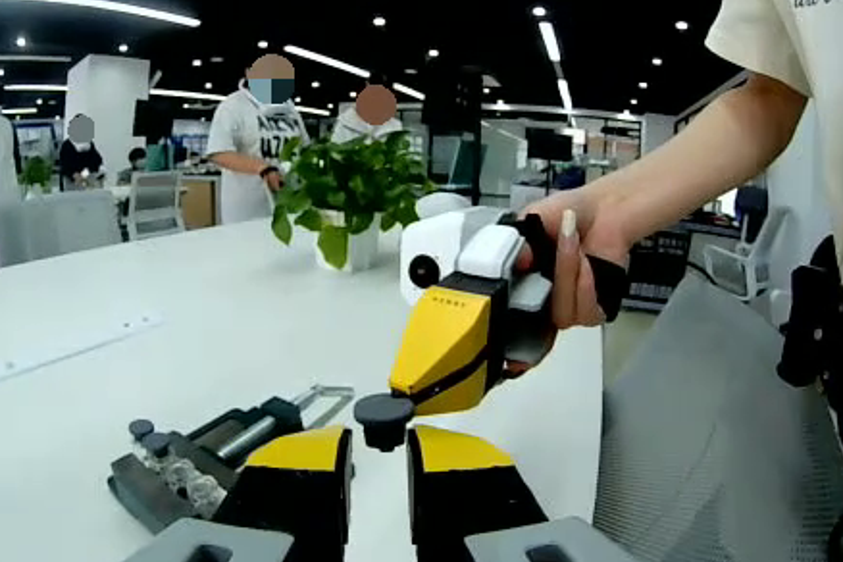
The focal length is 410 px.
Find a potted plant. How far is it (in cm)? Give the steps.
Pixel: (345, 191)
Edges: (346, 143), (355, 267)
Span in the image = √((355 - 346)² + (267 - 143)²) = 124 px
Physical span ≈ 26.3 cm
Distance = focal length · physical span / span in the image = 410 · 26.3 / 124 = 87.0 cm
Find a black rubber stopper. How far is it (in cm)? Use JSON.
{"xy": [383, 412], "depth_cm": 12.0}
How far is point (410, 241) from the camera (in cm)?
26.2
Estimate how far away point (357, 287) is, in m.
0.784
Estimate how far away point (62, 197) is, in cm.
111.9
